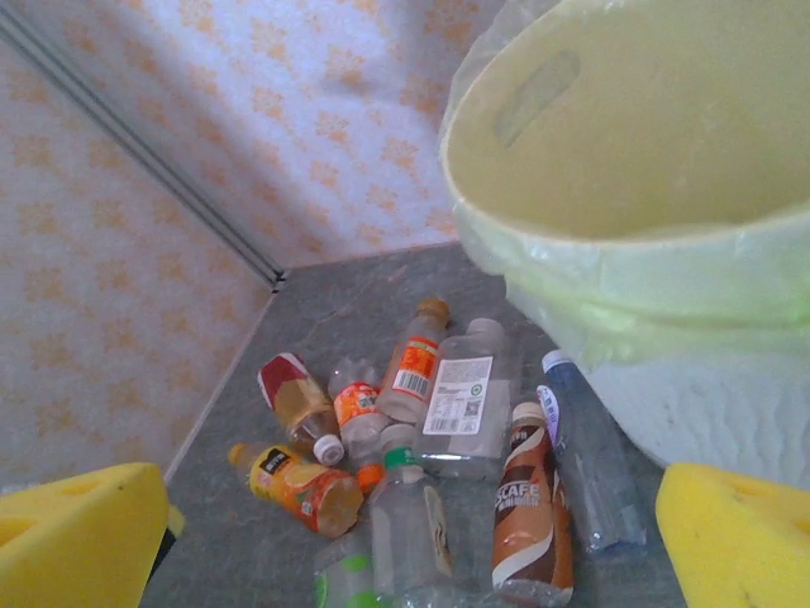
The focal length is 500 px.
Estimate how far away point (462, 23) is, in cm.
47.6
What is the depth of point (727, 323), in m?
0.178
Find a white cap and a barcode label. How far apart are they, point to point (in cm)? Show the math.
White cap: at (327, 450), depth ≈ 54.0 cm
Barcode label: at (411, 383), depth ≈ 51.8 cm
Difference across the image ≈ 12.0 cm
Depth difference = 54.0 - 51.8 = 2.2 cm
Total distance = sqrt(difference across the image^2 + depth difference^2) = sqrt(12.0^2 + 2.2^2) = 12.2 cm
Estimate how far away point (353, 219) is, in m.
0.782
